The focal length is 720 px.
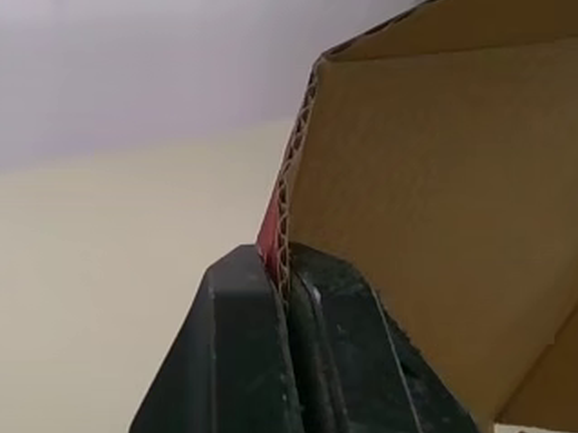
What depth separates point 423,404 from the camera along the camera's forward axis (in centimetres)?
6.6

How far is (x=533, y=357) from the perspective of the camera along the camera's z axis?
30.1 cm

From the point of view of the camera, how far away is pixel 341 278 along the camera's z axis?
0.261ft

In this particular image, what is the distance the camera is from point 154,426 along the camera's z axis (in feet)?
0.210

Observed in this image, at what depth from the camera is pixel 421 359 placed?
71mm

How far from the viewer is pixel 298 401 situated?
0.214 feet

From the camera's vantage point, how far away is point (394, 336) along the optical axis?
73 millimetres

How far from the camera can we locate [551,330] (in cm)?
29.0

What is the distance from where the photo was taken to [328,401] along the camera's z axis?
2.54 inches
